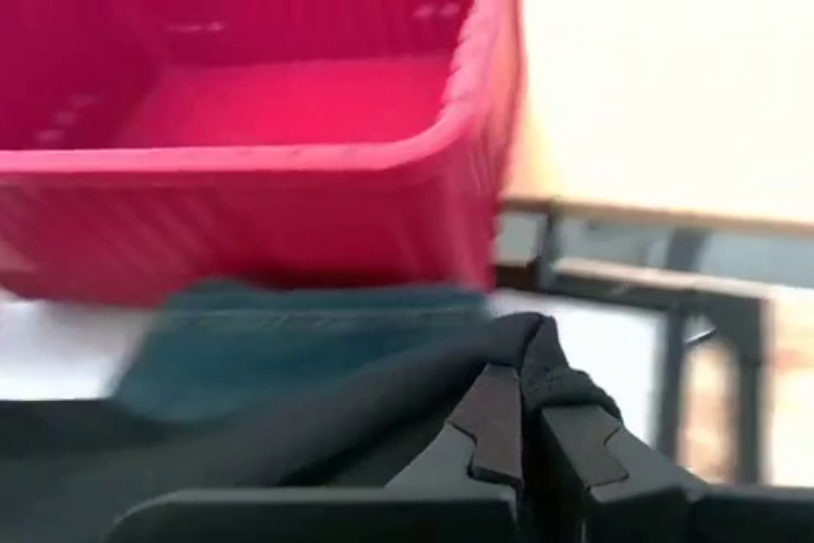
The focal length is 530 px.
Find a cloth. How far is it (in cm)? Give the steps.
Position in the image: (238, 338)
Edges: (122, 375), (439, 286)
Size in pixels = sqrt((439 - 122)**2 + (375 - 286)**2) = 329 px
Physical size ~ 23.5 cm
Distance = focal length * physical size / size in pixels = 530 * 23.5 / 329 = 37.9 cm
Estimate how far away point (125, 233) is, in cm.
38.2
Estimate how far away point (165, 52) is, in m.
0.687
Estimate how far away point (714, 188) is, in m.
0.483
